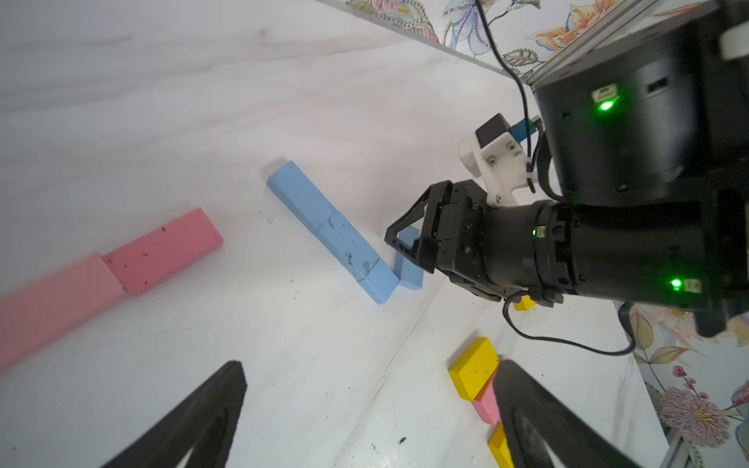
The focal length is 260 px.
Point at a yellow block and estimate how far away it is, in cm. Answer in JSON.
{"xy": [472, 371], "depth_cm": 27.3}
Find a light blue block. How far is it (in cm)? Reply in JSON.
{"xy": [380, 281], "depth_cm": 25.0}
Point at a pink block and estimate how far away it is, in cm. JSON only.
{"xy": [160, 254], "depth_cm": 17.4}
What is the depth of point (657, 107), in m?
0.09
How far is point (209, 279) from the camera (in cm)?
19.6
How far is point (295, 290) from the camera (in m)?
0.22
